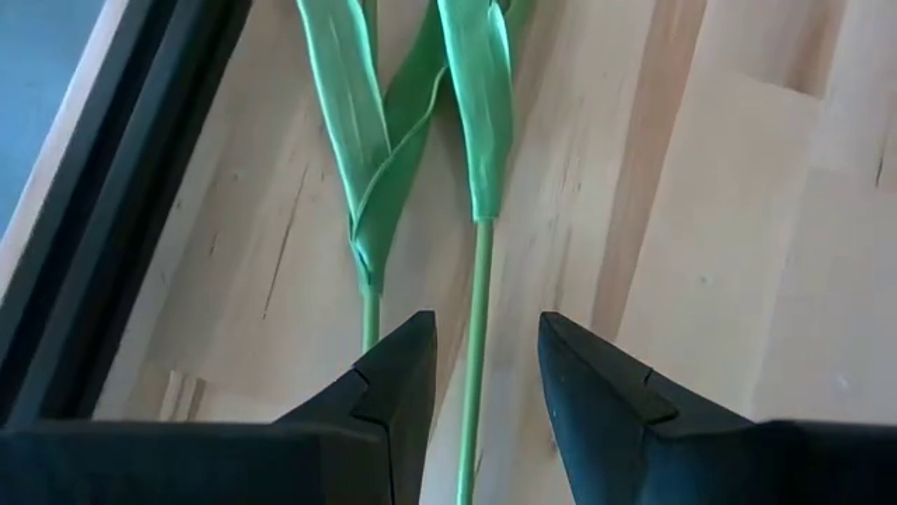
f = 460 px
How far away from the viewer does the stem at (484, 226) sit (centimetres)? Round it.
12
Which way should you move, and how far in each direction, so you point directly at the stem at (484, 226) (centimetres)? Round it. Count right and down as positive.
+0, -2
